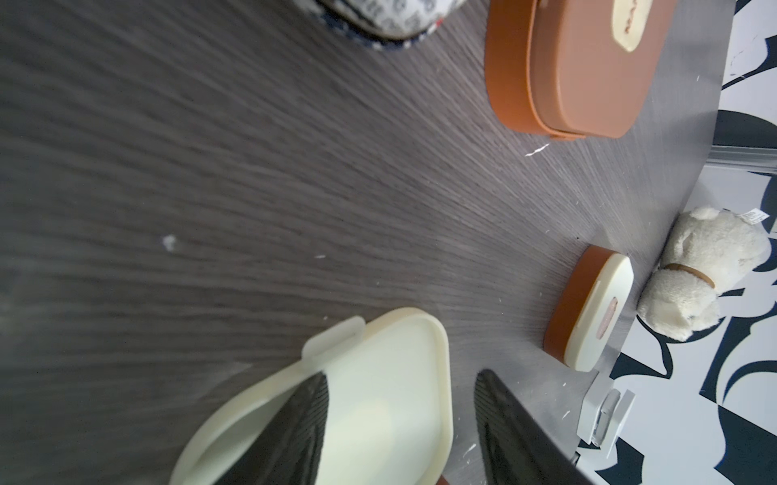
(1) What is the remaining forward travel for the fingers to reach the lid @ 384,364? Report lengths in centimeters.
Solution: around 2 cm
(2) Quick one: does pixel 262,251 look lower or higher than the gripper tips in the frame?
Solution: higher
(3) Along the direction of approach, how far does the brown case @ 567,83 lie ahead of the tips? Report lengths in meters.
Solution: around 0.04 m
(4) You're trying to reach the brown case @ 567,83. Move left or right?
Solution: right
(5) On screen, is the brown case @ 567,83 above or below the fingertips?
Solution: above
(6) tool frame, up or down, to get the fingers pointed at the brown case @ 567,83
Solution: up
